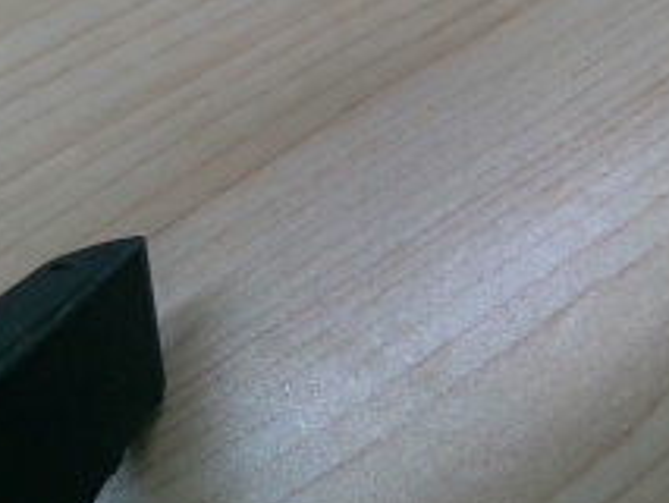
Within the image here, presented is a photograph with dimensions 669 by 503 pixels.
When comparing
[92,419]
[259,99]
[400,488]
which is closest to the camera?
[92,419]

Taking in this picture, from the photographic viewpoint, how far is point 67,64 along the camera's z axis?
146mm

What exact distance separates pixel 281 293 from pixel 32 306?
5.2 centimetres

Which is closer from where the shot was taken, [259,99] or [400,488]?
[400,488]

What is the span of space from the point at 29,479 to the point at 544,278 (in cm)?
8.3

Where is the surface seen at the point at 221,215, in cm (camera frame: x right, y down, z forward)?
(-2.0, -0.7, 12.8)

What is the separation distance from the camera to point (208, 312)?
0.12m

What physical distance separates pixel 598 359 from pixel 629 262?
0.063 ft

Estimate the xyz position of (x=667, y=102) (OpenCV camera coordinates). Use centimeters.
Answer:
(6.7, -3.0, 12.9)

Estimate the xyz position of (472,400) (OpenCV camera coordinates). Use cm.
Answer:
(2.3, 2.4, 10.9)

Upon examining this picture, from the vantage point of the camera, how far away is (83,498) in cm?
7.7

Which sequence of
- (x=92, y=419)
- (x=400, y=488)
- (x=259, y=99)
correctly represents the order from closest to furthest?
(x=92, y=419), (x=400, y=488), (x=259, y=99)

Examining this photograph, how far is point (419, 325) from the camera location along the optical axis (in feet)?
0.38

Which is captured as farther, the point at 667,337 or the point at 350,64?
the point at 350,64

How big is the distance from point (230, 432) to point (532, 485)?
4.8cm

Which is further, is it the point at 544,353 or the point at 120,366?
the point at 544,353

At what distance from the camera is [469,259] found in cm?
11.9

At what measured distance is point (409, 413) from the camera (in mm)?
110

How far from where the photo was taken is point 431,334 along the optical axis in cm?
11.5

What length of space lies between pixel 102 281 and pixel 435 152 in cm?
7.1

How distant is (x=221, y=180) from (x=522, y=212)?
5.7 centimetres

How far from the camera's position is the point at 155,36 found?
0.482 feet

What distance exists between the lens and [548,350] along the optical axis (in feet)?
0.36
